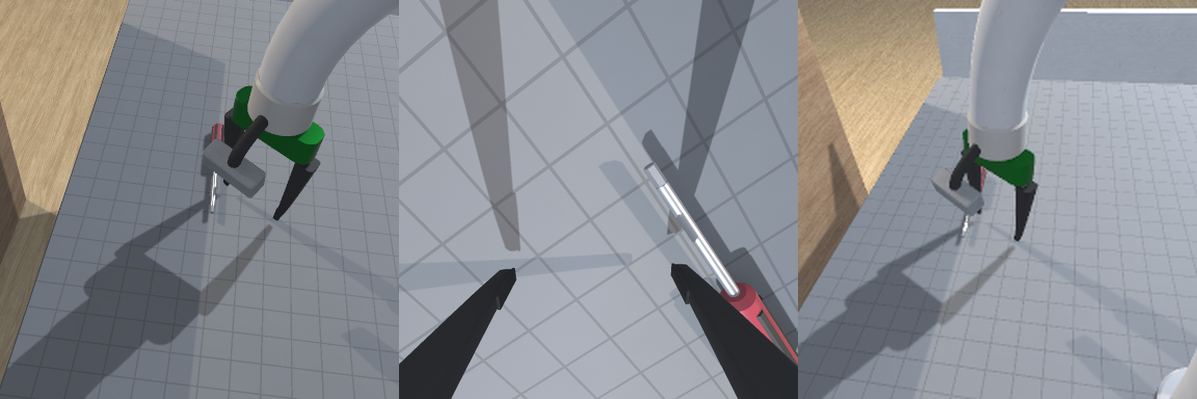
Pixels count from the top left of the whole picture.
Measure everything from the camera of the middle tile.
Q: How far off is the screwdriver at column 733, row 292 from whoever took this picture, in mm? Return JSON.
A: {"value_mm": 120}
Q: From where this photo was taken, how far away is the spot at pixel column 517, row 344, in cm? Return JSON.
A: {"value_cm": 13.5}
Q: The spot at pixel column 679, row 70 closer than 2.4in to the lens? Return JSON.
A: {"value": false}
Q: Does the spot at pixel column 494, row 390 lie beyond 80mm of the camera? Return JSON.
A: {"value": true}
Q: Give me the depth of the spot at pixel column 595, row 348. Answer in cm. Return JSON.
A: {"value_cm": 13.9}
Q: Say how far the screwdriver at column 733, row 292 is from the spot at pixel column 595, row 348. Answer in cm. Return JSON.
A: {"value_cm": 7.9}
